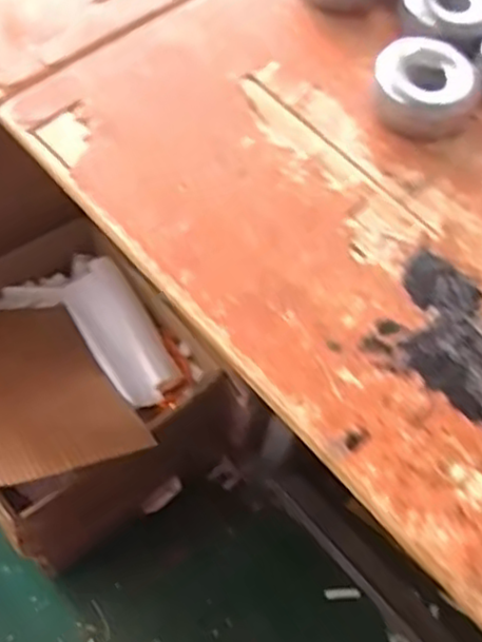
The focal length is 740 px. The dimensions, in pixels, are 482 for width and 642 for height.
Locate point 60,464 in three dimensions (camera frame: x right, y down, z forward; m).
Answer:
(-0.199, 0.158, 0.807)

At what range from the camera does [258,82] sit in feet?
1.871

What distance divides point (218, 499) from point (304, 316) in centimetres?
76.9

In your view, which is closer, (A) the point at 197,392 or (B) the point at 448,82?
(B) the point at 448,82

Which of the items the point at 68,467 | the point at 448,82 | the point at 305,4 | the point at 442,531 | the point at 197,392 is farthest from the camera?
the point at 197,392

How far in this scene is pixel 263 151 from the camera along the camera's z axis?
1.783 ft

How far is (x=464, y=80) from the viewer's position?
0.555 meters

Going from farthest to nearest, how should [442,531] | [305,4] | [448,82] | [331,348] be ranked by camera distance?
[305,4] → [448,82] → [331,348] → [442,531]

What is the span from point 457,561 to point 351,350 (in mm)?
138

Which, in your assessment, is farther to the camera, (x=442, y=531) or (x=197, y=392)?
(x=197, y=392)

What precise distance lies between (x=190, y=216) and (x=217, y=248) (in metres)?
0.032

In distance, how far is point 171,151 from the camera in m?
0.533

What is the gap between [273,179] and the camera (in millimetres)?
530

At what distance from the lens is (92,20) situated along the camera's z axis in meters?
0.587

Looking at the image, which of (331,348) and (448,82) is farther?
(448,82)

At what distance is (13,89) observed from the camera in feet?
1.803

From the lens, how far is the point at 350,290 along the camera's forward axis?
19.30 inches

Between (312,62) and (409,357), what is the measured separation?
25.7 centimetres

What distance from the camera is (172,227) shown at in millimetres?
504

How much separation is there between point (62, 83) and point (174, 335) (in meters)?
0.450

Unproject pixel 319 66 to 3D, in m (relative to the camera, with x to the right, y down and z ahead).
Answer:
(0.060, -0.196, 0.587)

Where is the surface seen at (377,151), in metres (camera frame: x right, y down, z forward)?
(0.098, -0.123, 0.550)

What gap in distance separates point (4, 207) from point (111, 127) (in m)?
0.452
